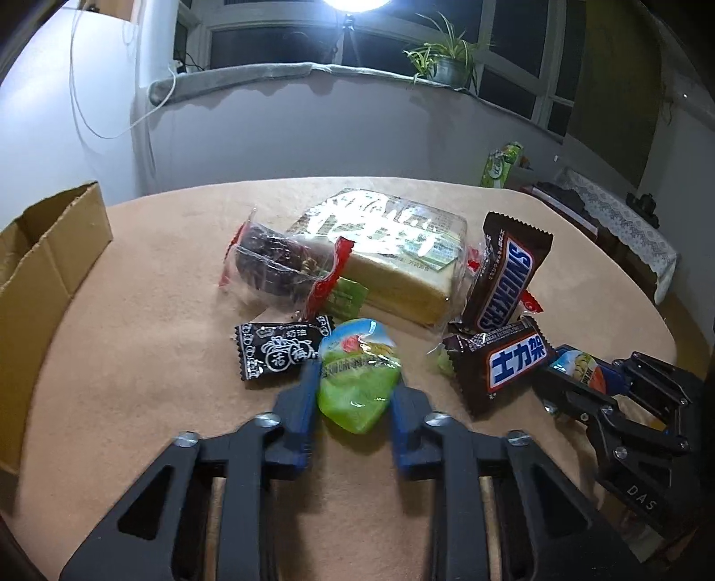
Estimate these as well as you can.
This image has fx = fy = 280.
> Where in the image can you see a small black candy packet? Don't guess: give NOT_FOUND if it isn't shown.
[282, 351]
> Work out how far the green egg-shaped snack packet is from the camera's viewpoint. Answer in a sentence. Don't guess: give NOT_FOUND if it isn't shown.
The distance between the lens and the green egg-shaped snack packet is 104 mm.
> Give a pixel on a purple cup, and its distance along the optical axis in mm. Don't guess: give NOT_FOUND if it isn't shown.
NOT_FOUND
